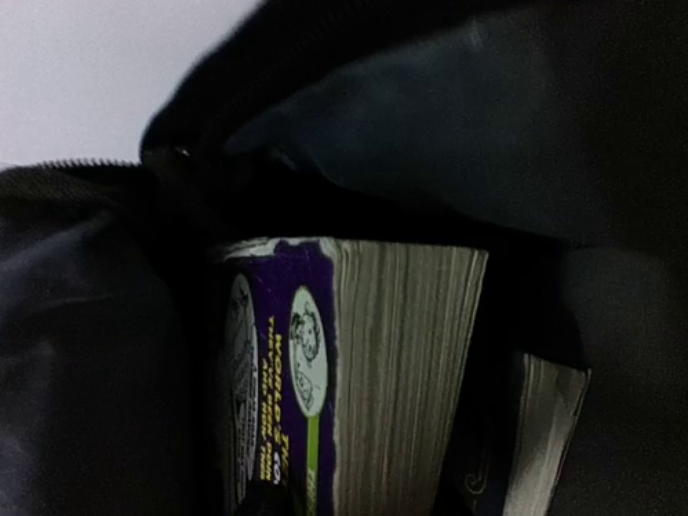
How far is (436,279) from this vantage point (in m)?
0.075

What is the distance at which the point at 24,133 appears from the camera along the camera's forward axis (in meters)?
0.491

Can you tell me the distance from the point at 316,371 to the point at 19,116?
22.60 inches

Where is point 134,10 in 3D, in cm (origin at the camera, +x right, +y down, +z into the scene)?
(-18.0, -21.0, 34.1)

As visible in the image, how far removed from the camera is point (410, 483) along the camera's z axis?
0.079m

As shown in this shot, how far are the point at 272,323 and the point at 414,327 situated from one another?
3.1 cm

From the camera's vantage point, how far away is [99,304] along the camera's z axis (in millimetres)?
124

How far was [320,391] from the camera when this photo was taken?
75 mm

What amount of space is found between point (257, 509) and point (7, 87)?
54.0 cm

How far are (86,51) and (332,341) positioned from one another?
1.474 ft

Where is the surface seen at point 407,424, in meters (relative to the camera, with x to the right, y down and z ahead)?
(0.011, 0.028, 0.076)

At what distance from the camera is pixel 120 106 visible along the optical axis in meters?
0.463

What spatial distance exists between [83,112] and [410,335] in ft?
1.732

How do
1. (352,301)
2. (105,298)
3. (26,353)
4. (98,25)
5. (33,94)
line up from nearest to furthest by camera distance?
(352,301), (26,353), (105,298), (98,25), (33,94)

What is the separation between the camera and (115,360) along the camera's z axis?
4.68 inches

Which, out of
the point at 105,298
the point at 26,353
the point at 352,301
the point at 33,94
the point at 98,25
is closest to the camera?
the point at 352,301

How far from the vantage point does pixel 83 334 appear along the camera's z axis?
0.116 metres

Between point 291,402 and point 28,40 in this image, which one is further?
point 28,40

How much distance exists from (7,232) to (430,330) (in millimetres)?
128

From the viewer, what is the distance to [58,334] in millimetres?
111

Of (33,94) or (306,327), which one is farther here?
(33,94)

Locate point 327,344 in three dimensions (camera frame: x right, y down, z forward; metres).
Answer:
(-0.003, 0.013, 0.072)

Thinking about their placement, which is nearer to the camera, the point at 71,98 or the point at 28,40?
the point at 28,40
